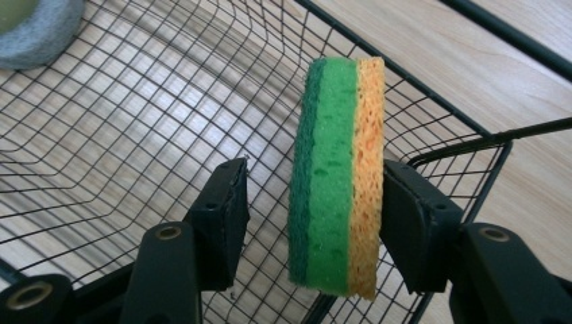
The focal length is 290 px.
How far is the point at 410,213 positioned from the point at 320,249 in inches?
1.33

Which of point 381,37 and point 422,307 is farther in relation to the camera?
point 381,37

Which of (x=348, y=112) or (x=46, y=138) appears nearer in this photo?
(x=348, y=112)

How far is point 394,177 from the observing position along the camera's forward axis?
0.087 metres

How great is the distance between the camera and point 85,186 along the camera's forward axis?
0.571 ft

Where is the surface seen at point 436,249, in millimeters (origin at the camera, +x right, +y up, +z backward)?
(35, -20, -68)

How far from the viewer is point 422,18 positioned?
0.695ft

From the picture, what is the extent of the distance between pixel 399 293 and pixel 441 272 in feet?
0.419

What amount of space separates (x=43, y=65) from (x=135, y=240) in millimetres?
125

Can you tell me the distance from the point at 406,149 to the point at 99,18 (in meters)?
0.220

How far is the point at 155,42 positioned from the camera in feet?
0.629

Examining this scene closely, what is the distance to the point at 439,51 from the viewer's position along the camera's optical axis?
0.685 feet

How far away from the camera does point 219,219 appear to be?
0.232 feet

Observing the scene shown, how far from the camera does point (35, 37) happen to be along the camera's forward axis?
0.545 feet

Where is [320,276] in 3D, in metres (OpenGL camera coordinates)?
(0.012, -0.038, -0.098)

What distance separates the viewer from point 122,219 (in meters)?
0.173

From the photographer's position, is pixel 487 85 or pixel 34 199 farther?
pixel 487 85

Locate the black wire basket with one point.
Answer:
(135, 135)
